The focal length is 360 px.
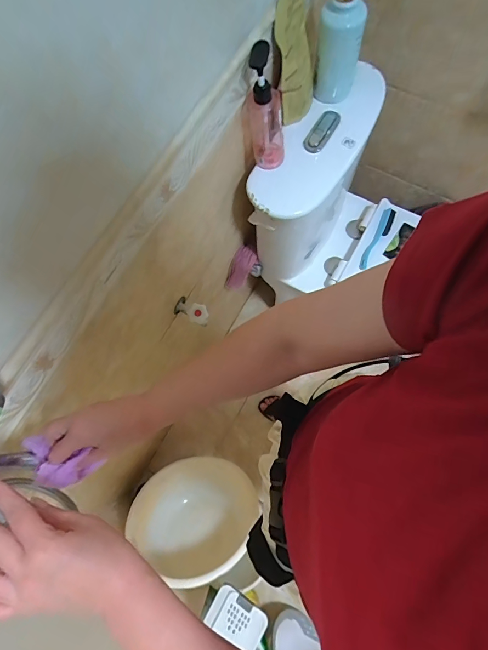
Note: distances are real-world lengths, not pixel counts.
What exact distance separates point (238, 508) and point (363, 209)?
3.098 ft

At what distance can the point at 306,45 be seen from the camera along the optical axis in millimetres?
589

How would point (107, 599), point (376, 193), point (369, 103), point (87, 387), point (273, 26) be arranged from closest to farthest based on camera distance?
point (107, 599) → point (273, 26) → point (87, 387) → point (369, 103) → point (376, 193)

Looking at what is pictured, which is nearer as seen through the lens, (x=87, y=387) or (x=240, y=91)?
(x=240, y=91)

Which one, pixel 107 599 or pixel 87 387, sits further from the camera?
pixel 87 387

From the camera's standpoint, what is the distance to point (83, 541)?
298mm

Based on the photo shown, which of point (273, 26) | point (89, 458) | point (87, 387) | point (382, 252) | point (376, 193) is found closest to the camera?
point (89, 458)

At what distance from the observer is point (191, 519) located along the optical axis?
40.46 inches

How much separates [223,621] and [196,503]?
0.322 metres

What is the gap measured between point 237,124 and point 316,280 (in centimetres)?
51.9

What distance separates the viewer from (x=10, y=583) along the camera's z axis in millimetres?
280

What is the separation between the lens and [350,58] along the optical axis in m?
0.612

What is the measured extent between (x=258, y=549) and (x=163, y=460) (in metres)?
0.915

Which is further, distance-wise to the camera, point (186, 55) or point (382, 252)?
point (382, 252)

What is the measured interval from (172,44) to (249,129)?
0.169 metres

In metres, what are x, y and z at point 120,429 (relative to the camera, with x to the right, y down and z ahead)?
(-0.140, 0.119, 0.407)

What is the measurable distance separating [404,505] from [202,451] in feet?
3.840

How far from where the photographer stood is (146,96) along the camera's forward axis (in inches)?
25.10

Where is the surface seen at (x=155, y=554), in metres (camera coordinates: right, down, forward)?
(-0.239, 0.625, 0.973)

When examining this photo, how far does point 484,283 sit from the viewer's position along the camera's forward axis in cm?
16.8

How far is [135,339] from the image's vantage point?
27.96 inches

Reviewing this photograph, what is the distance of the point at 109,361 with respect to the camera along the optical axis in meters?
0.652

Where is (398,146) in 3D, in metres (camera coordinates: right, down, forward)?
(0.475, -0.550, 1.102)
